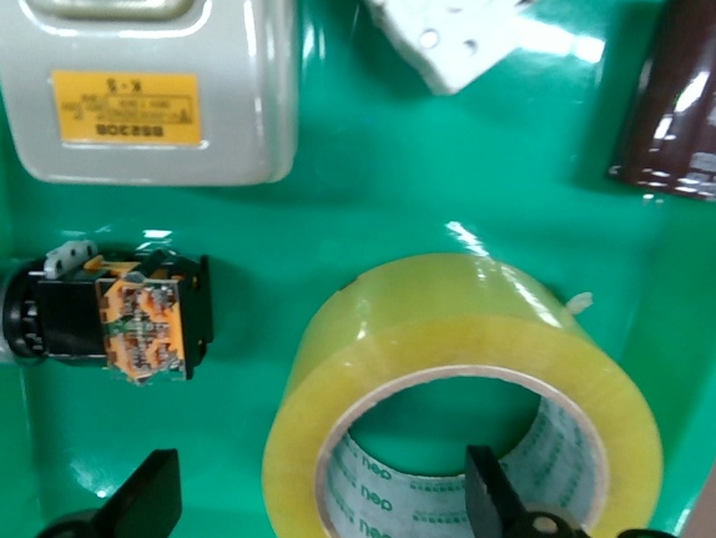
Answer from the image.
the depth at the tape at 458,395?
Maybe 180 mm.

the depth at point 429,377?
Maybe 119 mm.

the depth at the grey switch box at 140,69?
Maybe 98 mm.

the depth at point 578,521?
Maybe 141 mm.

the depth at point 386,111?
Maybe 146 mm.

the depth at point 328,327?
Maybe 142 mm.

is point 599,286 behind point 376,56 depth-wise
yep

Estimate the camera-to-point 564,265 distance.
It's 162 mm away.

